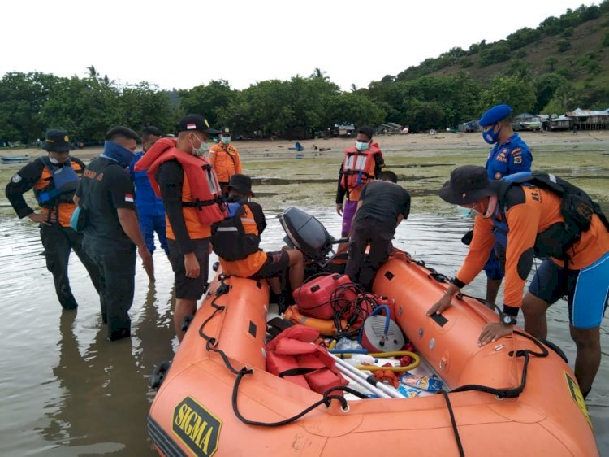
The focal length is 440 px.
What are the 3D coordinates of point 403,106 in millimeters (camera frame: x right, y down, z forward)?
(10022, -12231, 44625)

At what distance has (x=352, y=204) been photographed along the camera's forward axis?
17.6 feet

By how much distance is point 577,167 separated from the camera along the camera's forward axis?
44.2 feet

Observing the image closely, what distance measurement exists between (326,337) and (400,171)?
12.2 m

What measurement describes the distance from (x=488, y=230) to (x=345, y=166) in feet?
9.86

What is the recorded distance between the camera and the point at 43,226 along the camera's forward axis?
12.7 ft

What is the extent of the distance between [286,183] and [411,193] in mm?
4214

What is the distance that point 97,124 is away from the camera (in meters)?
36.1

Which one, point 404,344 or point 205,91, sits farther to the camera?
point 205,91

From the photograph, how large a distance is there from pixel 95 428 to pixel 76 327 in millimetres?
1594

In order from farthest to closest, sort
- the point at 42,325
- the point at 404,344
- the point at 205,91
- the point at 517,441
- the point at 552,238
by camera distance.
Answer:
1. the point at 205,91
2. the point at 42,325
3. the point at 404,344
4. the point at 552,238
5. the point at 517,441

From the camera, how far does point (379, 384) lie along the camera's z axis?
2.47m

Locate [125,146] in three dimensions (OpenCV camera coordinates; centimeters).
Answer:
(-138, -63, 341)

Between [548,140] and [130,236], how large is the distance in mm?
31877

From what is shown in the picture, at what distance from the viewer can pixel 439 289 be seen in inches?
124

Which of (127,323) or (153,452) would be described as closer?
(153,452)

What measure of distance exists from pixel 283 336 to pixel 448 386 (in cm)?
102

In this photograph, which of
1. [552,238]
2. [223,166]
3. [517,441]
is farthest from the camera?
[223,166]

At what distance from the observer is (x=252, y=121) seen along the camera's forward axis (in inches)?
1458

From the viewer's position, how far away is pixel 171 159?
286cm

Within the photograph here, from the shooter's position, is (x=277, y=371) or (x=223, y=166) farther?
(x=223, y=166)

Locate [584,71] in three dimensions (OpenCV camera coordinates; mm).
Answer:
(37797, -21120, 59844)

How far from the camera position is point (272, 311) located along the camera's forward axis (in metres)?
3.85
